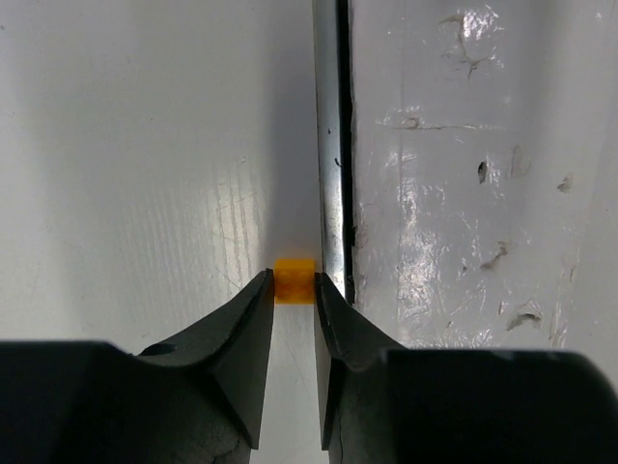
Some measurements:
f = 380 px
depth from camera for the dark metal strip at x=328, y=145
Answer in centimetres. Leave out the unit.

14.1

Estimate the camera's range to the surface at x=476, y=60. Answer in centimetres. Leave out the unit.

12.6

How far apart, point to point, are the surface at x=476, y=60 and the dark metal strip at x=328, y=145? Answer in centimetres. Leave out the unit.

5.7

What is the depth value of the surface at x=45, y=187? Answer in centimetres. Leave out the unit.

14.9

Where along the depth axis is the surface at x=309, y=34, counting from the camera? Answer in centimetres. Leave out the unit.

13.0

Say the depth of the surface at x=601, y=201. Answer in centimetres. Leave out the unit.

14.3

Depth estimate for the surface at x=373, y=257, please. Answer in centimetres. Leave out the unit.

14.9

